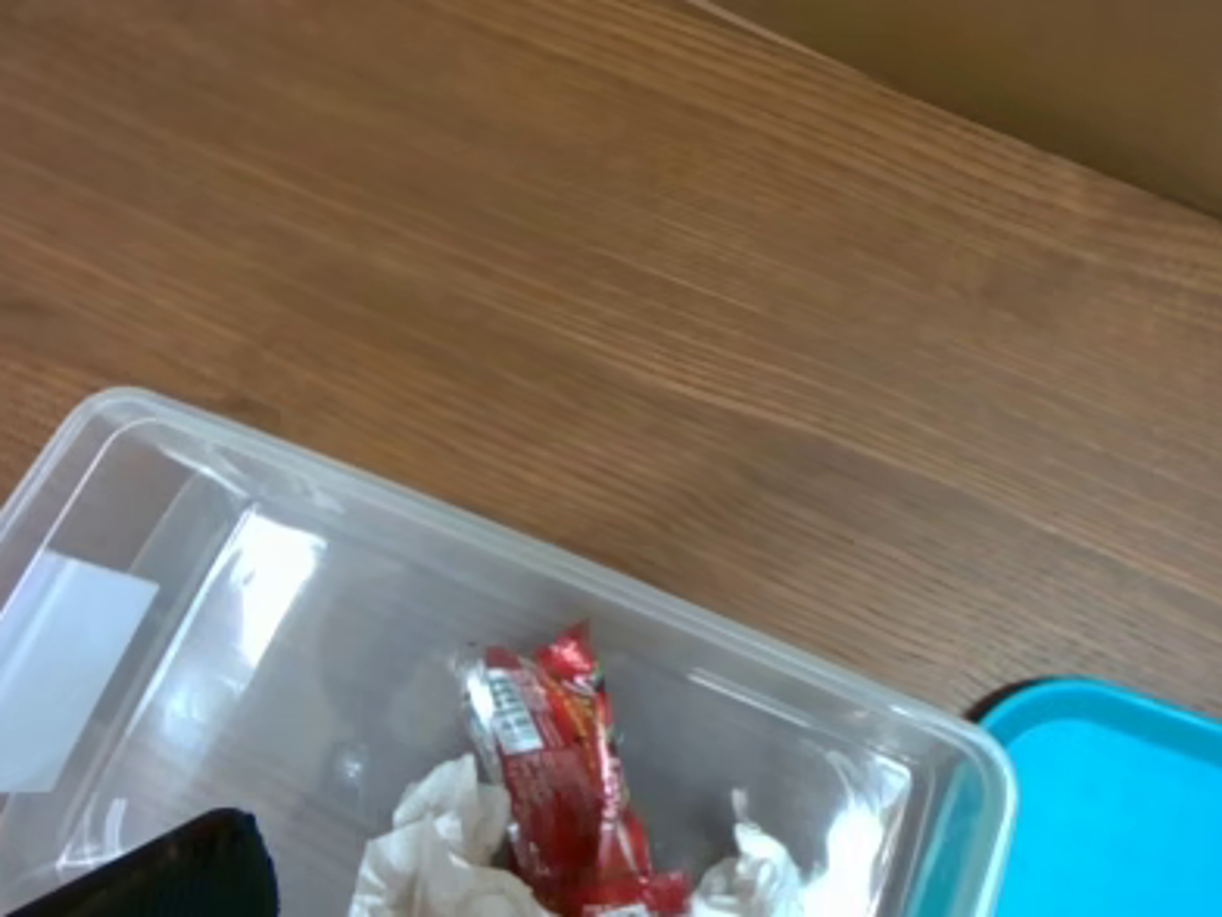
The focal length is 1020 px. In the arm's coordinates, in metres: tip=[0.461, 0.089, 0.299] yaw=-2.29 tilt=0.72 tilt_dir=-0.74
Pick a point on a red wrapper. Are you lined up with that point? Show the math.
Red wrapper: pixel (543, 725)
Where the gripper would land if it went straight down: (734, 801)
Offset right in the picture ~ -0.068 m
Offset up in the picture ~ 0.026 m
Picture right, in the arm's axes = (cos(yaw), sin(yaw)) = (cos(-2.29), sin(-2.29)) = (-0.659, -0.752)
Picture up, in the arm's axes = (-sin(yaw), cos(yaw)) = (0.752, -0.659)
Move = offset right * picture right + offset up * picture up = -0.068 * (-0.659, -0.752) + 0.026 * (0.752, -0.659) = (0.064, 0.034) m
Goal = tip + move = (0.461, 0.089) + (0.064, 0.034) = (0.525, 0.123) m
Length of the move = sqrt(0.064**2 + 0.034**2) = 0.072 m
Lined up (within 0.02 m)? 0.072 >= 0.02, so no
